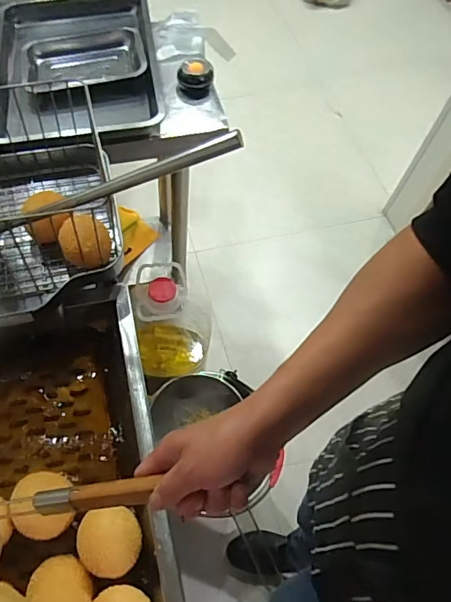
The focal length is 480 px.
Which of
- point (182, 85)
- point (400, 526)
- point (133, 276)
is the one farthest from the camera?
point (133, 276)

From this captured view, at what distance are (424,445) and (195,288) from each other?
4.215 ft

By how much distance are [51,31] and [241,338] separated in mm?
1021

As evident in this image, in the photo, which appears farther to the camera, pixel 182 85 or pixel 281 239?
pixel 281 239

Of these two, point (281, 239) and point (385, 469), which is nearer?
point (385, 469)

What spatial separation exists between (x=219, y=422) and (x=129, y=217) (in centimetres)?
118.5

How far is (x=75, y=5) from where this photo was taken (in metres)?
1.06

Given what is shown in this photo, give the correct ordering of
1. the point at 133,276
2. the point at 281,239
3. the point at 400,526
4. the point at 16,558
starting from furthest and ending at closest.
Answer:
1. the point at 281,239
2. the point at 133,276
3. the point at 16,558
4. the point at 400,526

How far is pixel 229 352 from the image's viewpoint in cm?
157.1

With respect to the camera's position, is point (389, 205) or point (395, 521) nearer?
point (395, 521)

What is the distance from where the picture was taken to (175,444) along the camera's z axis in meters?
0.41

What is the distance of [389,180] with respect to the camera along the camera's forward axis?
215.8 centimetres

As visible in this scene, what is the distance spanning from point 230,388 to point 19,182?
2.235 feet

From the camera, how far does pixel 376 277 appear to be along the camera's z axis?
0.42 meters

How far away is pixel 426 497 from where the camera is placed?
37.5 centimetres

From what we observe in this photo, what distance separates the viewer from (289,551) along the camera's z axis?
3.814ft

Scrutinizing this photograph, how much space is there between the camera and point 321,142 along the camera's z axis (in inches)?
83.37

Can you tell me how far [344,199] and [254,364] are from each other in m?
0.79

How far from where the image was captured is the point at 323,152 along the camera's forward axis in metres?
2.10

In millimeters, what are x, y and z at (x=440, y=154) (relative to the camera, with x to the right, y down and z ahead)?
(636, -442, 1584)

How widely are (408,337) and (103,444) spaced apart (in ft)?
1.53

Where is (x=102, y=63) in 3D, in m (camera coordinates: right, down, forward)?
(-0.269, -0.511, 1.013)

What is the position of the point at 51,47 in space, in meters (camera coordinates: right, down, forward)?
(-0.374, -0.542, 0.989)
